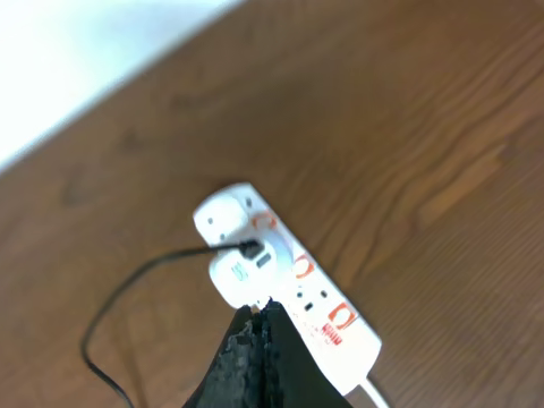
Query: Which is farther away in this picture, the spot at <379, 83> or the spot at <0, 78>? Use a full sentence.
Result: Of the spot at <379, 83> and the spot at <0, 78>, the one sitting further away is the spot at <379, 83>.
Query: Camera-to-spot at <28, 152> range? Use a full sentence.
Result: The spot at <28, 152> has a depth from the camera of 41.4 centimeters.
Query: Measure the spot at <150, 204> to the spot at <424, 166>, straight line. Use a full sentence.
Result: The distance separating the spot at <150, 204> and the spot at <424, 166> is roughly 28.2 centimeters.
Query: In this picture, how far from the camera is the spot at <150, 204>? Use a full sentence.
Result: The estimated depth of the spot at <150, 204> from the camera is 38.4 centimeters.
